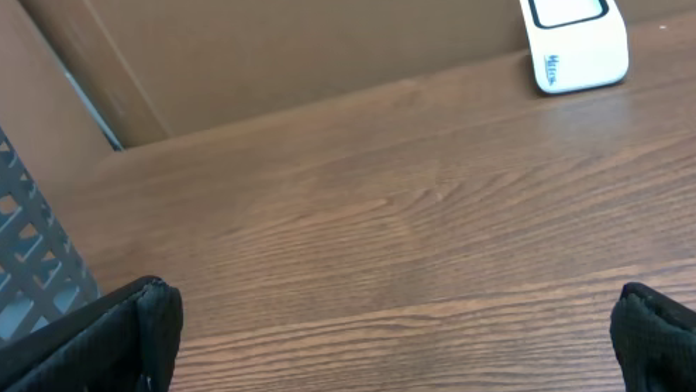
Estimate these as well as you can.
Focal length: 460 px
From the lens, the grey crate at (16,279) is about 26.1 centimeters away.
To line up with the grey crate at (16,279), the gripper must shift left.
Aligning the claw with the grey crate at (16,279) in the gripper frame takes 21.6 centimeters left and 11.4 centimeters down.
